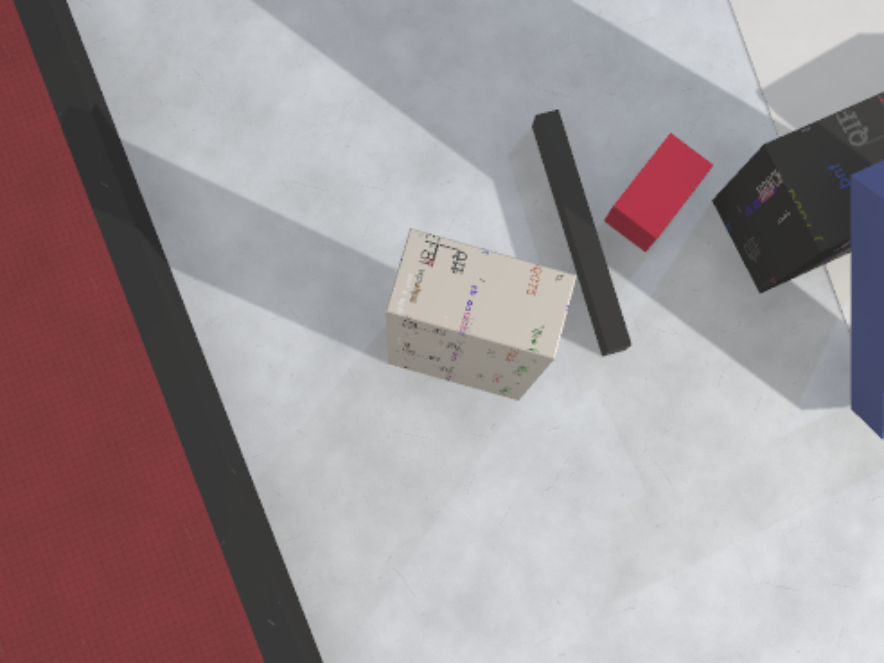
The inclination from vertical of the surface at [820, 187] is 90 degrees.
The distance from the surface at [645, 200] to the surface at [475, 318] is 0.22 meters.
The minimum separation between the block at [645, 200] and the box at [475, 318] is 0.10 meters.
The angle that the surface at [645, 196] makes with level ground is 0 degrees.
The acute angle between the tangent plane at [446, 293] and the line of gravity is 90 degrees.
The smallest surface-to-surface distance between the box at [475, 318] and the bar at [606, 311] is 0.04 meters.
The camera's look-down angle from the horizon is 79 degrees.
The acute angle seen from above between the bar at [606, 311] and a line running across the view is 74 degrees.
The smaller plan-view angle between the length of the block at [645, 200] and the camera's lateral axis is 52 degrees.
